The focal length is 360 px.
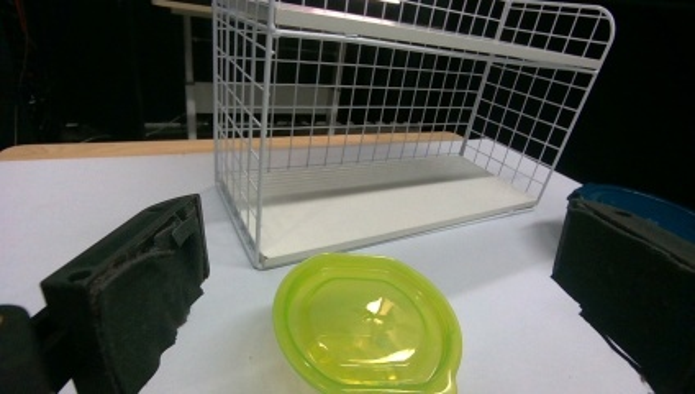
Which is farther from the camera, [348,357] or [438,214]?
[438,214]

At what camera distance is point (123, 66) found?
1.571 meters

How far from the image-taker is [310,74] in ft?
6.859

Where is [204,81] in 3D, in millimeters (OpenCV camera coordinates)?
(-789, -638, 1948)

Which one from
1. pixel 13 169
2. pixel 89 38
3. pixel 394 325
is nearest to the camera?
pixel 394 325

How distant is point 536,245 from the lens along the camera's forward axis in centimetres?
41.3

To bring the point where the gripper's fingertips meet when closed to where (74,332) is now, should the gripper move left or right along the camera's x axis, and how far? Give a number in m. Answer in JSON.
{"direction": "left", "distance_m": 0.052}

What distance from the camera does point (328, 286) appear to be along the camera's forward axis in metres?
0.219

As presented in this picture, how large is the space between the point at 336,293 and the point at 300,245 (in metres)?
0.112

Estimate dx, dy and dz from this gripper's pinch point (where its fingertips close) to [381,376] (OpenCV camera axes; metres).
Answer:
(0.007, 0.079, 0.058)

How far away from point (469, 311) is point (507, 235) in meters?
0.157

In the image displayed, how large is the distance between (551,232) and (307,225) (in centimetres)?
31.1

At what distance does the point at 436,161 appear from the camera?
1.826 feet

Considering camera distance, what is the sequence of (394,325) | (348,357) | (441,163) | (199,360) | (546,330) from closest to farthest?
(348,357), (394,325), (199,360), (546,330), (441,163)

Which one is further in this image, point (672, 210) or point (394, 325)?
point (672, 210)

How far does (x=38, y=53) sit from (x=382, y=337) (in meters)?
2.118

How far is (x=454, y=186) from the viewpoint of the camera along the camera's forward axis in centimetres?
48.6

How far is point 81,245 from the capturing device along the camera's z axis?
0.970ft

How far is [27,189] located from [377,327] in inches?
14.89

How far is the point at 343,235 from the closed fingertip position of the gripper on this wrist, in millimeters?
235

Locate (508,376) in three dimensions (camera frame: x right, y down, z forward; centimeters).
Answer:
(11.5, 12.7, 25.1)

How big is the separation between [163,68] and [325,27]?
6.699 ft

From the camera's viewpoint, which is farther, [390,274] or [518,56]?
[518,56]

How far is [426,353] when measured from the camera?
0.186m

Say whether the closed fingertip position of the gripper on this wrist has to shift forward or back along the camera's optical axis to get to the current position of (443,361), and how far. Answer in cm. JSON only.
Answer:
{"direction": "forward", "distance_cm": 6.6}

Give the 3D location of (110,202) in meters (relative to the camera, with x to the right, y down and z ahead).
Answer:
(-0.237, 0.005, 0.353)

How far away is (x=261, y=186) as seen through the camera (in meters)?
0.266
